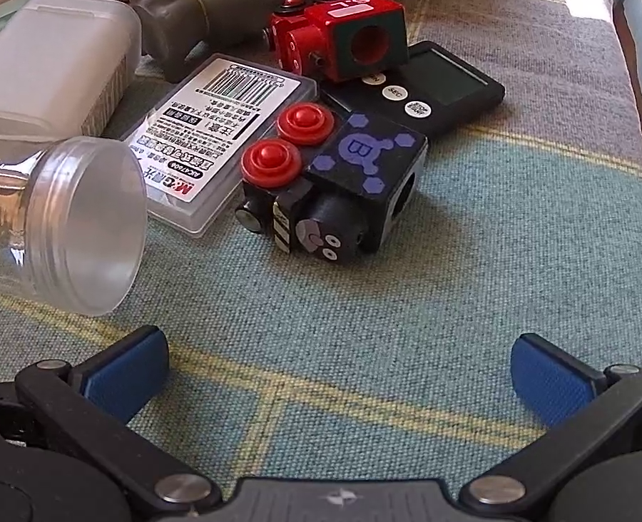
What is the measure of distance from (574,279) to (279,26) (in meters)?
0.159

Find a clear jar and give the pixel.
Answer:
(24, 215)

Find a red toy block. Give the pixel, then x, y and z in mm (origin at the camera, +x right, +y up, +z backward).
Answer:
[342,37], at (8, 91, -203)

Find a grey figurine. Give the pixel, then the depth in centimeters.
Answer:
[202,8], 21.8 centimeters

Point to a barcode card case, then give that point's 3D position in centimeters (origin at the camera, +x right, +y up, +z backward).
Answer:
[224,137], at (-3.7, 4.7, -19.7)

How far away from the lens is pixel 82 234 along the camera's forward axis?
0.138 meters

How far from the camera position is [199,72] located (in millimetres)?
224

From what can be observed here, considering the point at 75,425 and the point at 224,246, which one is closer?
the point at 75,425

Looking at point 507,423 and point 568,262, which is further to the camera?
point 568,262

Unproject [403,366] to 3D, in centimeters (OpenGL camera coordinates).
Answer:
(2.4, -3.1, -15.5)

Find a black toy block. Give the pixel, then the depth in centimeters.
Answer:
(338, 180), 16.1 centimeters

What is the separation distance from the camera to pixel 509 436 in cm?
14.1

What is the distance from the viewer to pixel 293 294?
169 mm

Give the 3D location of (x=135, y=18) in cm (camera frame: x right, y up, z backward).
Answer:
(-8.5, 10.8, -21.3)

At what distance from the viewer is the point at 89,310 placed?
0.144 metres

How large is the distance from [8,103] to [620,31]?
135.0 cm

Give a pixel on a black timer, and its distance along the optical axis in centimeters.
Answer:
(431, 90), 21.5 centimeters

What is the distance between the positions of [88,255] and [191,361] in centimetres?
4.4

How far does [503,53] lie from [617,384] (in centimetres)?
21.6

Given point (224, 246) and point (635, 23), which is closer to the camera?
point (224, 246)

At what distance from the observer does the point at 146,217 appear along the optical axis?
174 millimetres

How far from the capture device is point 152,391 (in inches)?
4.99

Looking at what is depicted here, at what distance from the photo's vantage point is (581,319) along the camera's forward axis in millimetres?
162
